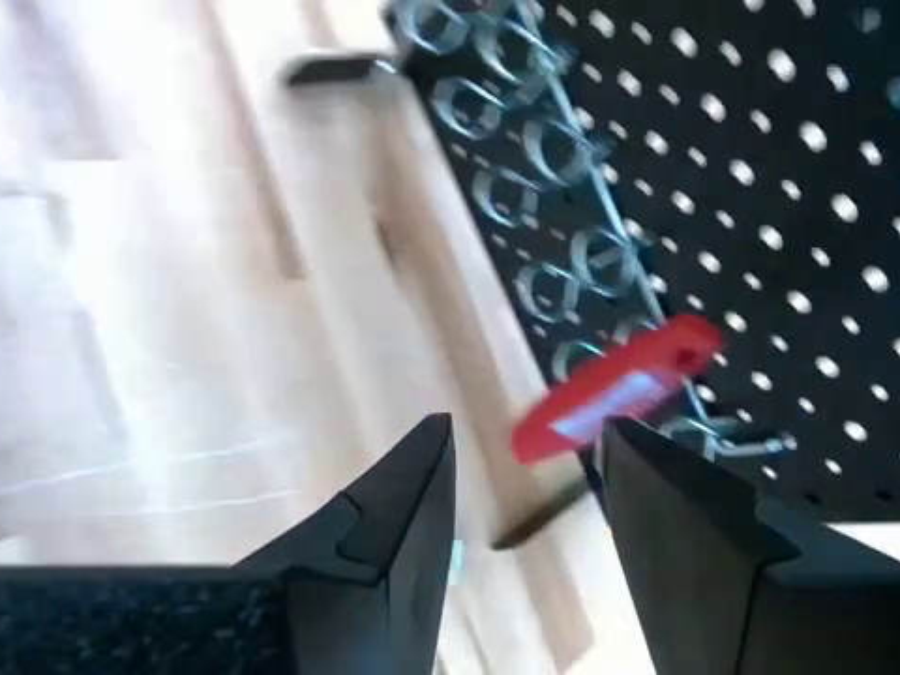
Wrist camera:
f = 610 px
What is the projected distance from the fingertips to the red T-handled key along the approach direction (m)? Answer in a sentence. The along-axis distance from the fingertips to the red T-handled key works out to 0.071 meters.
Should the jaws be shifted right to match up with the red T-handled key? Yes.
